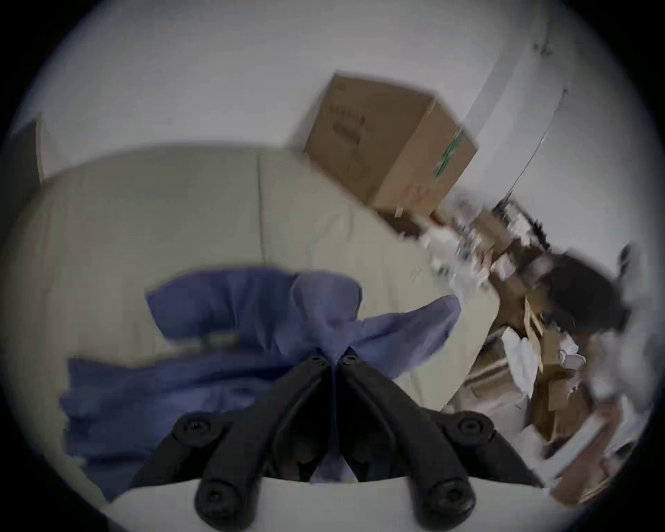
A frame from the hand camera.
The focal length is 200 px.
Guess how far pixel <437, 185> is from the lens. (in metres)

I'd say 0.778 metres.

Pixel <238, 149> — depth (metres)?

0.720 metres or so.

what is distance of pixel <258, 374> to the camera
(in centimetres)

Maybe 19.6 centimetres.

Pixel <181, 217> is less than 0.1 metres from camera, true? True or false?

false

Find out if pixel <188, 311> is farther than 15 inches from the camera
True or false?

false

